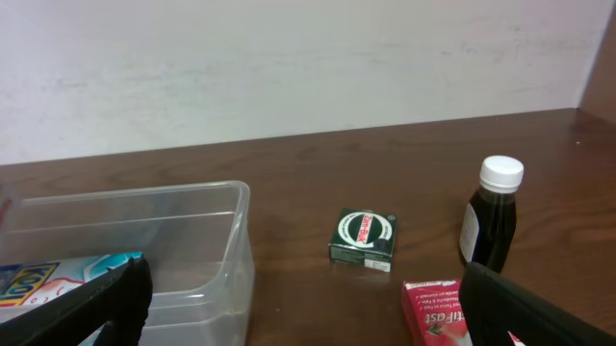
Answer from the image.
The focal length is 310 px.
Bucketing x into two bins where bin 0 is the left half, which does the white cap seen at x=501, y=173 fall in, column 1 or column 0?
column 1

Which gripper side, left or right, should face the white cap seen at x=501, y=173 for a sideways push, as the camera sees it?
right

